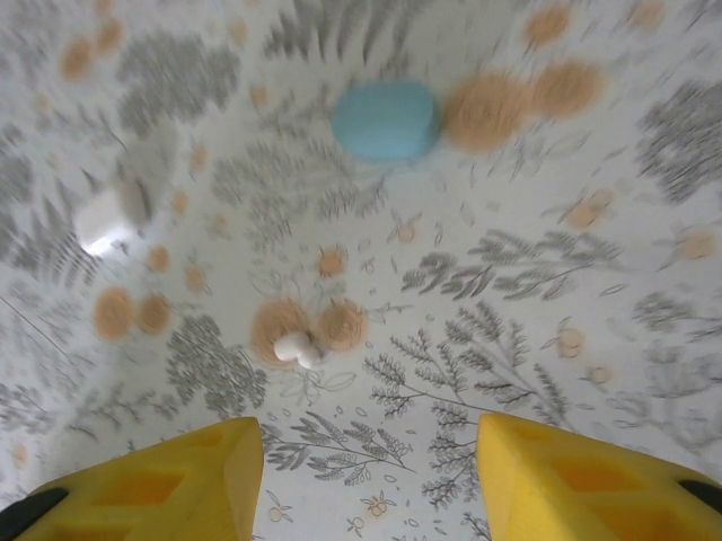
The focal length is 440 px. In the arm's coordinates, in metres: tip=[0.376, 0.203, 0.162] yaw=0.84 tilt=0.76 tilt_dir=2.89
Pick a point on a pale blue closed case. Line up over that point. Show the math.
Pale blue closed case: at (385, 122)
Where the gripper would land: (479, 395)
Gap right in the image ≈ -0.033 m
Gap up in the image ≈ 0.141 m
Image right, in the arm's axes = (cos(yaw), sin(yaw)) = (cos(0.84), sin(0.84)) = (0.667, 0.745)
Image up, in the arm's axes = (-sin(yaw), cos(yaw)) = (-0.745, 0.667)
Move = gap right × image right + gap up × image up = -0.033 × (0.667, 0.745) + 0.141 × (-0.745, 0.667) = (-0.127, 0.069) m
Target = tip + move = (0.376, 0.203) + (-0.127, 0.069) = (0.249, 0.272) m
Distance to move = √((-0.127)² + 0.069²) = 0.145 m
Already lined up (within 0.02 m)? 0.145 ≥ 0.02, so no
